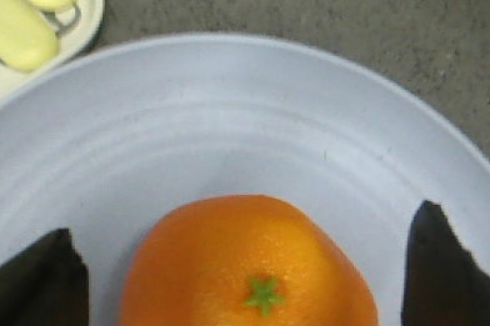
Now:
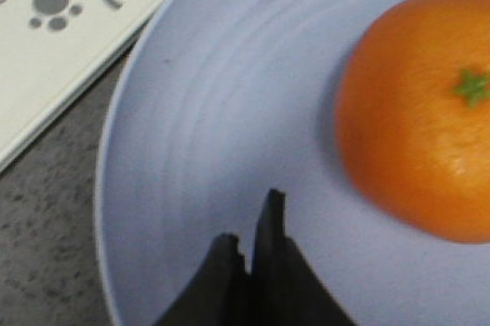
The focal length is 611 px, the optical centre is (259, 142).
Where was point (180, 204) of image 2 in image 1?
out of view
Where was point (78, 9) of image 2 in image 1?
out of view
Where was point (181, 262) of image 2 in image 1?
out of view
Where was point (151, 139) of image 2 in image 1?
out of view
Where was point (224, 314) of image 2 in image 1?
on the gripper
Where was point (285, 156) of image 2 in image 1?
hidden
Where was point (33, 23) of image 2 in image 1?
out of view
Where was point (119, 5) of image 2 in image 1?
out of view
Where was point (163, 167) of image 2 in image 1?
out of view
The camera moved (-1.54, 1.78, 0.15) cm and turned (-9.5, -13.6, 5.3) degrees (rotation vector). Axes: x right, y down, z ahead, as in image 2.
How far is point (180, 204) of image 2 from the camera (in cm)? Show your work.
Same point in image 1: out of view, so can't triangulate
Depth ≈ 20.9 cm
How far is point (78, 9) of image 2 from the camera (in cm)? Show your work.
Same point in image 1: out of view, so can't triangulate
Depth ≈ 23.7 cm
